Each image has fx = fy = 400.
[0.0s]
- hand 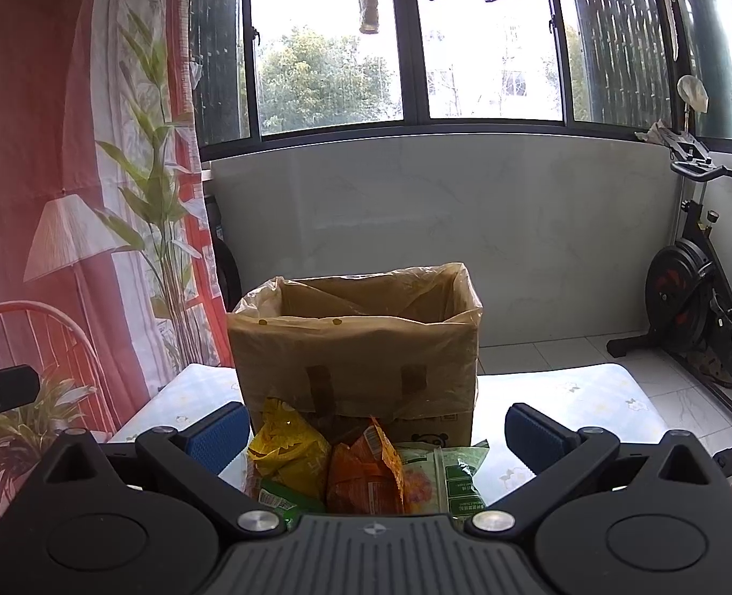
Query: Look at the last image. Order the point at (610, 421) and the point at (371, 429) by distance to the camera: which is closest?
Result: The nearer one is the point at (371, 429).
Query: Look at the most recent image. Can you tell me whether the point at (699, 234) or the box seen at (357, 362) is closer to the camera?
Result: The nearer one is the box seen at (357, 362).
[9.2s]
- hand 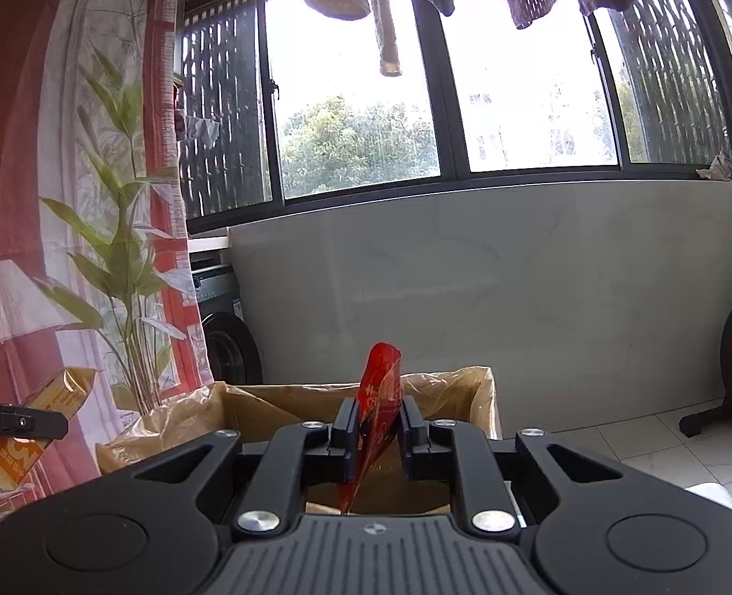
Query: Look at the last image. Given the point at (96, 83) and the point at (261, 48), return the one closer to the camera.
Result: It looks like the point at (96, 83) is nearer.
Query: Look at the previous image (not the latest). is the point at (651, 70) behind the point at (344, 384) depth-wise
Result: yep
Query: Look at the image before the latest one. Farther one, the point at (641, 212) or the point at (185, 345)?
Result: The point at (641, 212) sits farther back.
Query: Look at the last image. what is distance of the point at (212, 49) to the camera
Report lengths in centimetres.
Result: Somewhere near 163.6 centimetres.
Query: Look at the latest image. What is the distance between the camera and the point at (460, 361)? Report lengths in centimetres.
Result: 146.9 centimetres from the camera.
